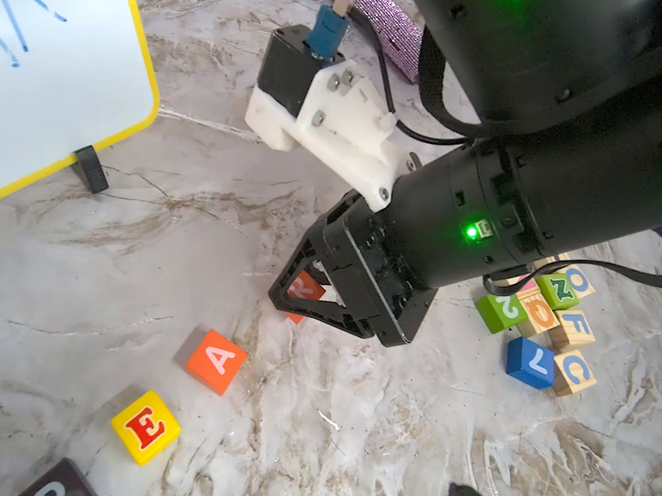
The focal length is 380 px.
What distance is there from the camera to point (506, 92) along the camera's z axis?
131 millimetres

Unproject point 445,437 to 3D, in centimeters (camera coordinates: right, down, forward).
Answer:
(8.2, 13.1, 28.0)

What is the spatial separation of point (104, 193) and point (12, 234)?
0.07 metres

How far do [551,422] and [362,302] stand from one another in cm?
23.7

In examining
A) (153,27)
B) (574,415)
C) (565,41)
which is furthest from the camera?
(153,27)

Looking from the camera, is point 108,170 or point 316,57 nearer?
point 316,57

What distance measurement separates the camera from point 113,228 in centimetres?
26.3

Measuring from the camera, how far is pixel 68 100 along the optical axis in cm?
24.2

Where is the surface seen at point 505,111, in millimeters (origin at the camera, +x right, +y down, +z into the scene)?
(54, -39, 137)

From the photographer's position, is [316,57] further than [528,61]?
Yes

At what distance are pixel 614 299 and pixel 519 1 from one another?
40.0cm

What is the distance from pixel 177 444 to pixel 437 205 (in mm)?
192

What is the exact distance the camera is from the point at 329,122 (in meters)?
0.20

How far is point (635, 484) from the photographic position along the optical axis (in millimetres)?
321

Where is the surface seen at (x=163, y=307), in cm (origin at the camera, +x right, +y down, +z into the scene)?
(-11.9, 4.0, 24.8)

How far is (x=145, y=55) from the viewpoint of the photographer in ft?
0.91

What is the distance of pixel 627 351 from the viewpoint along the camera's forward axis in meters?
0.39

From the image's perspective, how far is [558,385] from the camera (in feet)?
1.09

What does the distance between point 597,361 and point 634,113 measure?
0.31 m

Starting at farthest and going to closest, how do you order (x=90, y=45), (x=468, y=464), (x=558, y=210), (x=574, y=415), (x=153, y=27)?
(x=153, y=27) > (x=574, y=415) > (x=468, y=464) > (x=90, y=45) > (x=558, y=210)

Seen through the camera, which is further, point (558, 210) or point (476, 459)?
point (476, 459)

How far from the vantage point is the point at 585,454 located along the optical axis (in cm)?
31.8

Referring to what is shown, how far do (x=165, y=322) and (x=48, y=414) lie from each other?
0.09m
